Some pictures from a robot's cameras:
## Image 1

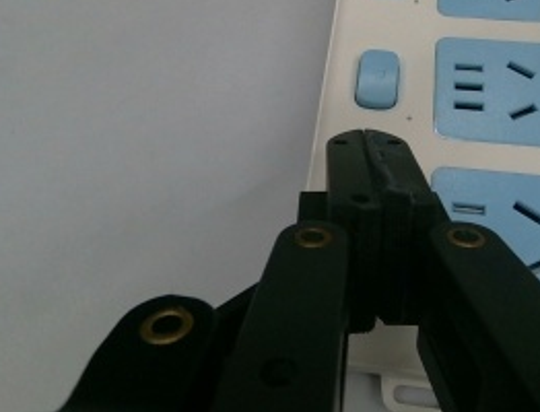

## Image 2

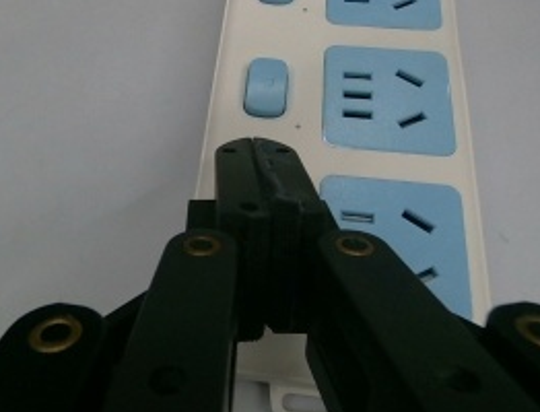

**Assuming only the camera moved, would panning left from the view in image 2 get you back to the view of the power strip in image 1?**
yes

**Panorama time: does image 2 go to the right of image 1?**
yes

